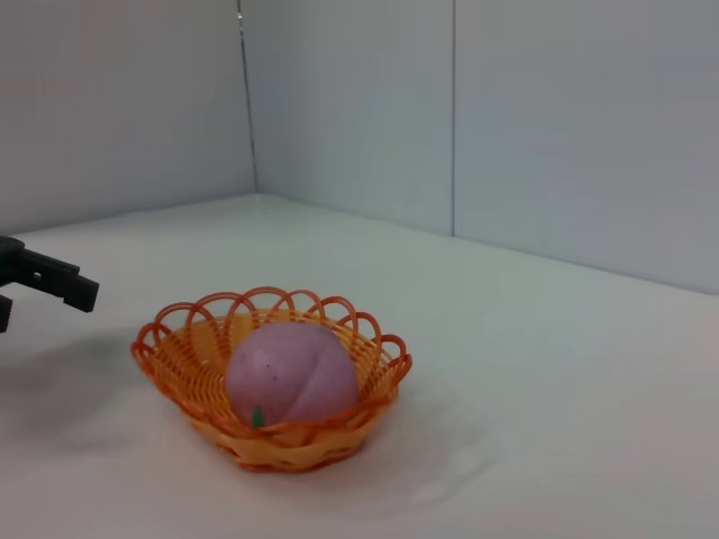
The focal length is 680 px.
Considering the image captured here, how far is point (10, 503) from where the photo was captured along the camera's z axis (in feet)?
1.026

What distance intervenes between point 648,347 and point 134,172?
2.259ft

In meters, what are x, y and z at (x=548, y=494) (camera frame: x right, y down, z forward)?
(0.080, 0.099, 0.303)

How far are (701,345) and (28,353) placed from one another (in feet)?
1.490

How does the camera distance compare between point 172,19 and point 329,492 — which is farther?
point 172,19

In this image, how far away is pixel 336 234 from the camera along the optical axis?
76.6 cm

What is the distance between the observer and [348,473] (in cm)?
32.5

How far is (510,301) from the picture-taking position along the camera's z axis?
0.538 meters

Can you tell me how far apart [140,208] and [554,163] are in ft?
1.841

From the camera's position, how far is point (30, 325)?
1.738 ft

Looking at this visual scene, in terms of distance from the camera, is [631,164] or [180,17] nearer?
[631,164]

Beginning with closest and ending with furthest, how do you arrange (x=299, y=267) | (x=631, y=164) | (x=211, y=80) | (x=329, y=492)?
(x=329, y=492)
(x=631, y=164)
(x=299, y=267)
(x=211, y=80)

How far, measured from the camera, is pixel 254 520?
29.4 cm

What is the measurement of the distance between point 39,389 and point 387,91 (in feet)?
1.576

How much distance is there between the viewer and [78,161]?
0.853m

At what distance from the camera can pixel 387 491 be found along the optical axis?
310 millimetres

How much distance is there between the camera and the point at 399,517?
29.3 cm

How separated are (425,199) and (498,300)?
235 mm

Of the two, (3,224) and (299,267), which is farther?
(3,224)

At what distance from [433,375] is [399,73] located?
41.4cm

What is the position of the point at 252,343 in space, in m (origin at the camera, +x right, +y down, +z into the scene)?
(-0.058, 0.037, 0.345)

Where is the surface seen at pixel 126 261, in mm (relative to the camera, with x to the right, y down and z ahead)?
(-243, -10, 692)

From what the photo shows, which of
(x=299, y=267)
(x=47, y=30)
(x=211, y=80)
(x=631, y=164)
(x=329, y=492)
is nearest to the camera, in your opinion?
(x=329, y=492)
